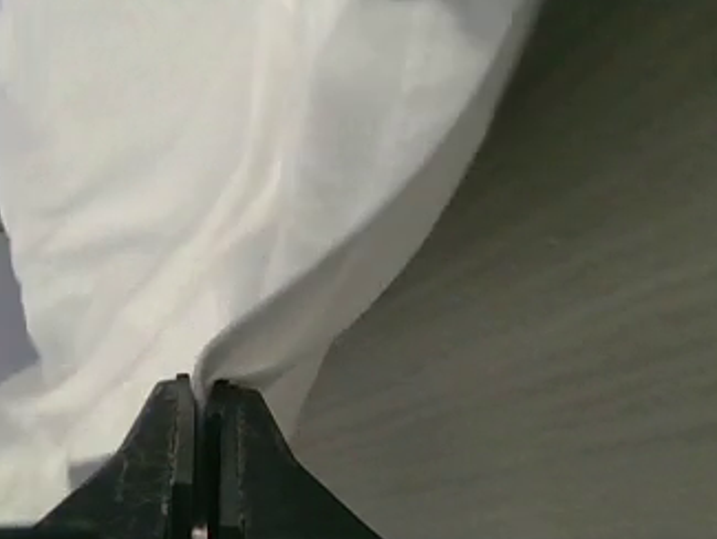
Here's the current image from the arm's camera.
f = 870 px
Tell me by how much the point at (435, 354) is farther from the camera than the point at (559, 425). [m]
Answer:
0.080 m
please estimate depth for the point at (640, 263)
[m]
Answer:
0.365 m
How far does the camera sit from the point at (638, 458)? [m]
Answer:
0.390 m
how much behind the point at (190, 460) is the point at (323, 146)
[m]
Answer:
0.088 m
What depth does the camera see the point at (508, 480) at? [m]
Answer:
0.475 m
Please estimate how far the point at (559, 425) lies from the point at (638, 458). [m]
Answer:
0.046 m
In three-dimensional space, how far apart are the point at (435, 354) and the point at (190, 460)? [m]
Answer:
0.413 m
